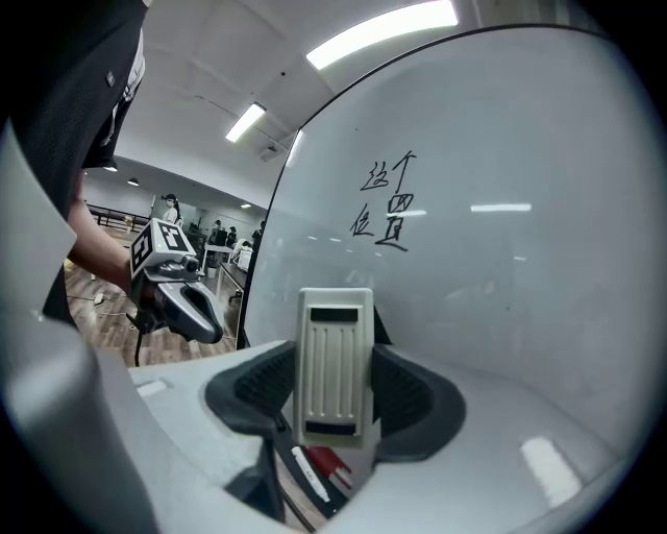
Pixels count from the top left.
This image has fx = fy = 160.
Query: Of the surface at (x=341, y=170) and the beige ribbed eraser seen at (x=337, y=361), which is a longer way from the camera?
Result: The surface at (x=341, y=170).
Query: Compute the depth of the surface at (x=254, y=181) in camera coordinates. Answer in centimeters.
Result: Roughly 366.6 cm.
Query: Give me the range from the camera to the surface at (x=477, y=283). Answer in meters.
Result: Roughly 0.108 m.
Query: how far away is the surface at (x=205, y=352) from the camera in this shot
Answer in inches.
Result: Roughly 51.0 in.
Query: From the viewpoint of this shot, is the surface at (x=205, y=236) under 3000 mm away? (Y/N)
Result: N.
